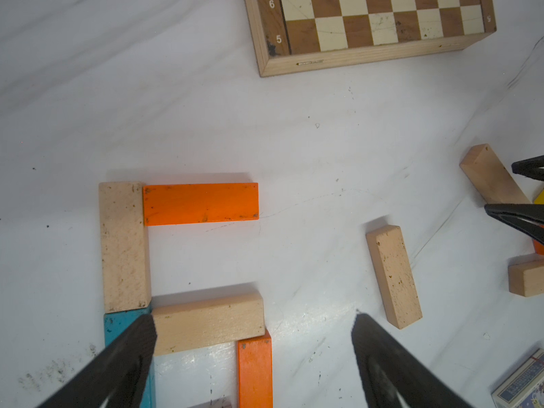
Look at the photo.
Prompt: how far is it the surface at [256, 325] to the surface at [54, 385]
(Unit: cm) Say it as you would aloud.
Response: Sixteen centimetres.

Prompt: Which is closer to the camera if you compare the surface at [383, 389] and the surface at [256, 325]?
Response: The surface at [383, 389].

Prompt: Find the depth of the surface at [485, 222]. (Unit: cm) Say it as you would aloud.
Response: Twenty-eight centimetres.

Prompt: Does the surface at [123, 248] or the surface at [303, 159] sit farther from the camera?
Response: The surface at [303, 159].

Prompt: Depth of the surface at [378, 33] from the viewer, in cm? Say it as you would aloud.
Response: Twenty centimetres.

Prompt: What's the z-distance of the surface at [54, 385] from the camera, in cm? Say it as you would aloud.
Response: Sixteen centimetres.

